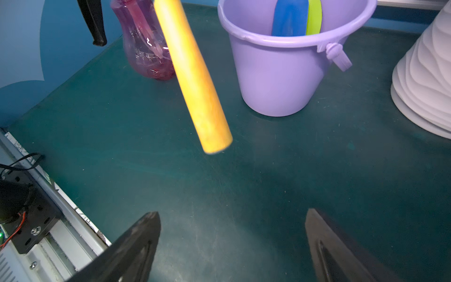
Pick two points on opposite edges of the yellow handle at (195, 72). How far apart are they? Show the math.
Real size ≈ 2.3 cm
Edges: (178, 79), (206, 68)
Size in the image = √((206 − 178)² + (79 − 68)²) = 30 px
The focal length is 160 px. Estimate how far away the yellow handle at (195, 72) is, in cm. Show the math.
Depth = focal length × real size / size in the image = 160 × 2.3 / 30 = 12.3 cm
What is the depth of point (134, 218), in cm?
28.0
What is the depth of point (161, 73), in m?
0.40
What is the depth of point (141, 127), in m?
0.38
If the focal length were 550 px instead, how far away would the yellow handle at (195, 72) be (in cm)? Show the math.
Depth = focal length × real size / size in the image = 550 × 2.3 / 30 = 42.2 cm
